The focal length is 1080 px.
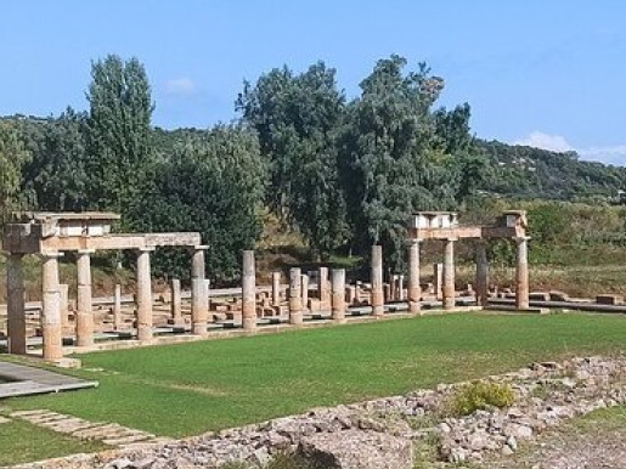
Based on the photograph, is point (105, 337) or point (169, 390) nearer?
point (169, 390)

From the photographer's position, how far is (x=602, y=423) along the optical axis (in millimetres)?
18207

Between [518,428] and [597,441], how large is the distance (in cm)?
125

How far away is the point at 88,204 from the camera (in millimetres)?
61148

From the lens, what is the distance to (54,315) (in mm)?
29042

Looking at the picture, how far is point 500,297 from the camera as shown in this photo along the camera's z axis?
4638cm

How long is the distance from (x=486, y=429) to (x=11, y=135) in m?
53.2

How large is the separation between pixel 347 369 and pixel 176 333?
11.5 m

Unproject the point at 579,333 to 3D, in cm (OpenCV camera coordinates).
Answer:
(804, 299, 3219)

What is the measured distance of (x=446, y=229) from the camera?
42199 millimetres

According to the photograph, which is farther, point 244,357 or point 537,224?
point 537,224

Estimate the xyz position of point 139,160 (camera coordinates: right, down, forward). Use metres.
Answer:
(-9.85, -4.17, 62.36)

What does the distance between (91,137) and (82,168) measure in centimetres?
187

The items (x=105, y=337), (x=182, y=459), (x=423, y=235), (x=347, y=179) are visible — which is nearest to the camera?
(x=182, y=459)

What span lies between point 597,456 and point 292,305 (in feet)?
75.7

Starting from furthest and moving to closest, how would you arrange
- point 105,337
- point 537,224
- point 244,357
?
point 537,224 > point 105,337 > point 244,357

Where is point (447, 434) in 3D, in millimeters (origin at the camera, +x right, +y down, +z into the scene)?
(2066, 3065, 16395)

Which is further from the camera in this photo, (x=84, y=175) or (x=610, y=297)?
(x=84, y=175)

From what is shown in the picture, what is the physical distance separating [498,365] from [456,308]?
698 inches

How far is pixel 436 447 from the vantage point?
52.0 ft

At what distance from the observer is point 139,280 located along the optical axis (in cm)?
3309

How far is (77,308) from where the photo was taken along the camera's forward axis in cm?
3180

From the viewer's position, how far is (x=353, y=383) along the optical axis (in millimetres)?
23273
